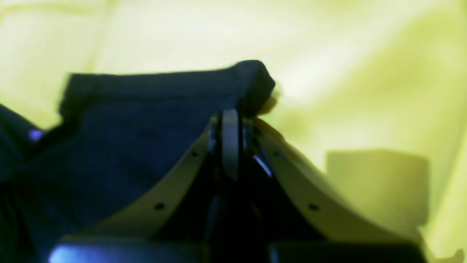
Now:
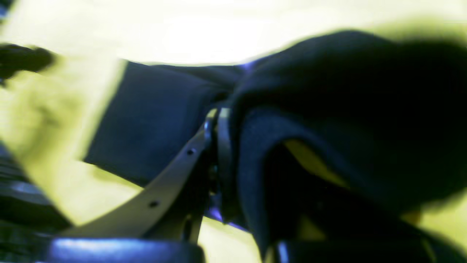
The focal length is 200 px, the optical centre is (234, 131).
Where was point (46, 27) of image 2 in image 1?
out of view
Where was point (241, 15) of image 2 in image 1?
[61, 14]
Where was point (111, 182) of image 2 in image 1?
out of view
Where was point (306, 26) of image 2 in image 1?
[139, 40]
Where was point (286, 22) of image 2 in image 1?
[115, 29]
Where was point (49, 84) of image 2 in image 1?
out of view
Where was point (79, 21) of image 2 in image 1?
out of view
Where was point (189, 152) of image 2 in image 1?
on the gripper
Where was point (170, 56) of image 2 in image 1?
out of view
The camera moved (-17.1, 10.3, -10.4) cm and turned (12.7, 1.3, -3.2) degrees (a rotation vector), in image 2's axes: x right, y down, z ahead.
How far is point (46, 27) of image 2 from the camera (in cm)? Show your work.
In image 1: out of view, so can't triangulate
Estimated depth: about 44.8 cm
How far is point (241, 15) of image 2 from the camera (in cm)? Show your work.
In image 1: (61, 14)
Lens distortion: small
Without the rotation = (61, 14) rotated by (-12.7, -1.3, 3.2) degrees = (76, 57)
Disparity in x = 76 - 241 = -165 px
Pixels from centre = 76 - 234 = -158 px
Depth = (focal length * move right - pixels from centre * move ahead) / disparity = (200 * (-17.1) - (-158) * (-10.4)) / (-165) = (-3420 - 1643.2) / (-165) = -5063.2 / (-165) = 30.7 cm
